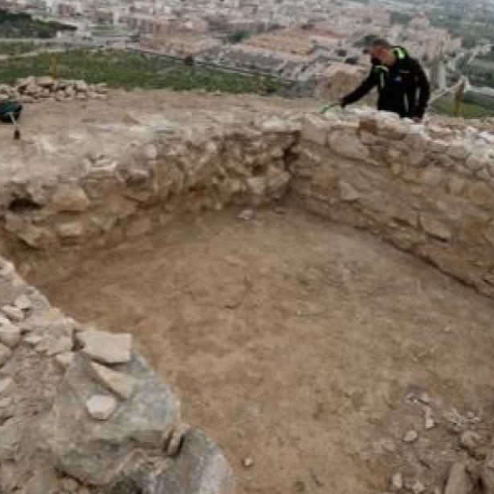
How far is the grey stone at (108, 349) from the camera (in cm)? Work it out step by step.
Opposite edges: (77, 338), (133, 346)
Real size ≈ 32.3 cm
Apparent size = sqrt((133 - 77)^2 + (346 - 338)^2) = 57 px
Focal length ≈ 570 px
Distance from the camera = focal length * real size / apparent size = 570 * 32.3 / 57 = 323.0 cm
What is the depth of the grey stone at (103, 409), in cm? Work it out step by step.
Opposite edges: (85, 404), (117, 404)
Real size ≈ 16.9 cm
Apparent size = 117 - 85 = 32 px
Distance from the camera = focal length * real size / apparent size = 570 * 16.9 / 32 = 301.0 cm
